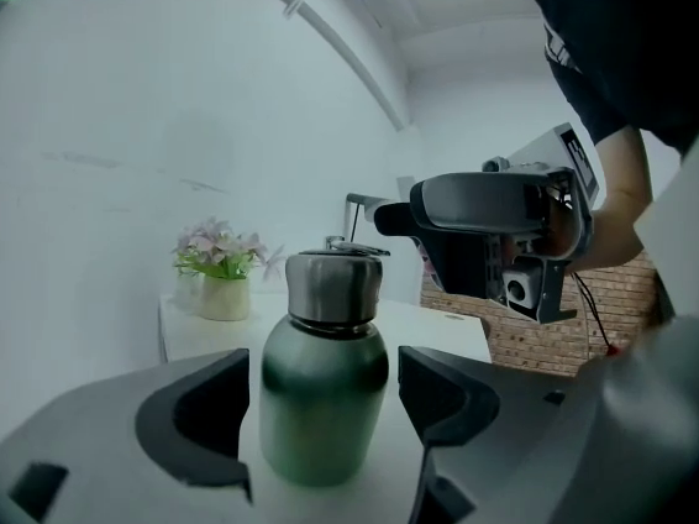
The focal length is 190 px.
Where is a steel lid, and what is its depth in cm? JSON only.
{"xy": [332, 287], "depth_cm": 7.6}
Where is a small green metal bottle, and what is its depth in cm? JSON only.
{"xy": [321, 396], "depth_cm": 6.6}
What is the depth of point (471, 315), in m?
1.200
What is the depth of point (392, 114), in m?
1.285
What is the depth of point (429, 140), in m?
1.443
